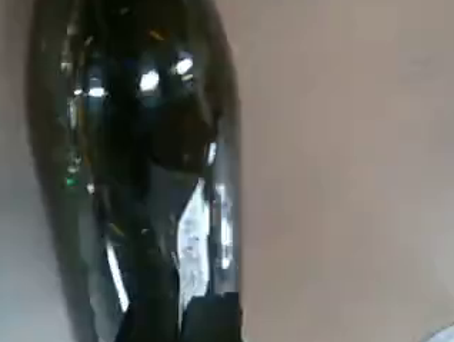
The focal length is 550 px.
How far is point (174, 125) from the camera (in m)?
0.20
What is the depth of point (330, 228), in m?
0.36
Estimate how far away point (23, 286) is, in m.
0.30
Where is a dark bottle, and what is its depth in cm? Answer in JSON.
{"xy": [132, 72], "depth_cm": 18.9}
